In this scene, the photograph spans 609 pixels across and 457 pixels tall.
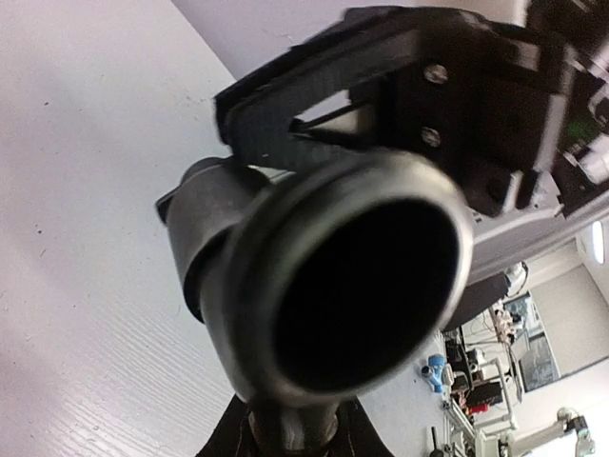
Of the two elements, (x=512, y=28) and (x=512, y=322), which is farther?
(x=512, y=322)

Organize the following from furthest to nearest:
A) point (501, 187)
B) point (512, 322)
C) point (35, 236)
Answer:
point (512, 322), point (35, 236), point (501, 187)

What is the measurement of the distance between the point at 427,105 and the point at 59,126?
0.272 m

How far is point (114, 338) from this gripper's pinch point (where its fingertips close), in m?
0.164

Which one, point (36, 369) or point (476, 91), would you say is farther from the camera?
point (36, 369)

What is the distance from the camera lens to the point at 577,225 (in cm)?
51.7

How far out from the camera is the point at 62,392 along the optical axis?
14.4 centimetres

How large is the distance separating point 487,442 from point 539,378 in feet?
15.193

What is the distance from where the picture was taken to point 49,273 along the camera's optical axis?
170 mm

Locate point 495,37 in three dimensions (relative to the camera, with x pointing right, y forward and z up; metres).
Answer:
(0.058, 0.072, 0.054)

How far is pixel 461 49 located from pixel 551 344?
575.8cm

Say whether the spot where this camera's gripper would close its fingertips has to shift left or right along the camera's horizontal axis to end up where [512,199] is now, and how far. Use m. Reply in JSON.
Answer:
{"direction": "right", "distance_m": 0.073}

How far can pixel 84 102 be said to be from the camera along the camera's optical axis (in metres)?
0.242

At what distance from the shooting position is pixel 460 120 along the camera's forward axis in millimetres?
88

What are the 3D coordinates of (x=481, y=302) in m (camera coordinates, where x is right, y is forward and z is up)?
(0.890, 1.360, -0.384)

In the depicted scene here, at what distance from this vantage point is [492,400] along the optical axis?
8.963ft

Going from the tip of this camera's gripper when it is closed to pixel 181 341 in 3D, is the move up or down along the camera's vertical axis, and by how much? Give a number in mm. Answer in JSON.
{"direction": "down", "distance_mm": 43}

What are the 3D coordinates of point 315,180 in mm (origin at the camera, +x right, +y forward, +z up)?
(3, 46, 6)

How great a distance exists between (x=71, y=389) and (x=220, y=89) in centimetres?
43.2

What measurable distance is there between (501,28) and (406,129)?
0.047 metres

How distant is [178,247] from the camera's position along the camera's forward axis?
72 millimetres

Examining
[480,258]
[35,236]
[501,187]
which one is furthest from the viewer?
[480,258]

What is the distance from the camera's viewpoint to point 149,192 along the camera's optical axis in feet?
0.898

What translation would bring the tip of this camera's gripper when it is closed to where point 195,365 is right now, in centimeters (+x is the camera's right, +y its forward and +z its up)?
(-8.2, 14.3, -6.4)

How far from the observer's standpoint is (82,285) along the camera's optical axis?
18.9cm

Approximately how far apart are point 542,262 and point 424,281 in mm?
6597
